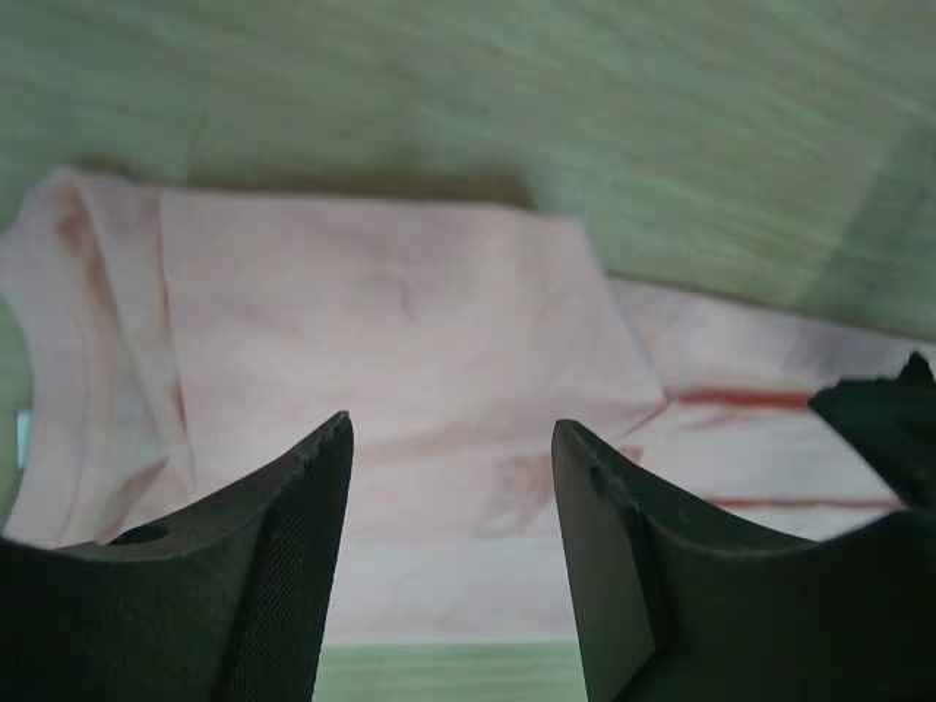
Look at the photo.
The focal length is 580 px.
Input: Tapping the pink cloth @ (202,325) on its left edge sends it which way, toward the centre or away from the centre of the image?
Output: Toward the centre.
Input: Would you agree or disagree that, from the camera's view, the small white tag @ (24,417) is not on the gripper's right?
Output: Agree.
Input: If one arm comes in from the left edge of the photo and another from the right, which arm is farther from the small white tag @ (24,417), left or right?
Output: Right.
